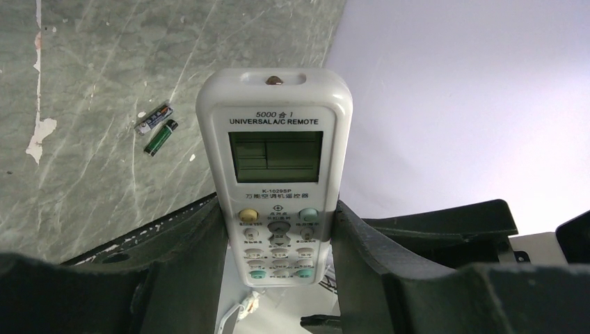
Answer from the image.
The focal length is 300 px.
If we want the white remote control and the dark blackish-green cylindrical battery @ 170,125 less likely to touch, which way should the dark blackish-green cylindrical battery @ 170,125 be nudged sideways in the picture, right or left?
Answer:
left
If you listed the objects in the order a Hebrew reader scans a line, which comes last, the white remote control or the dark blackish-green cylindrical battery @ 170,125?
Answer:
the dark blackish-green cylindrical battery
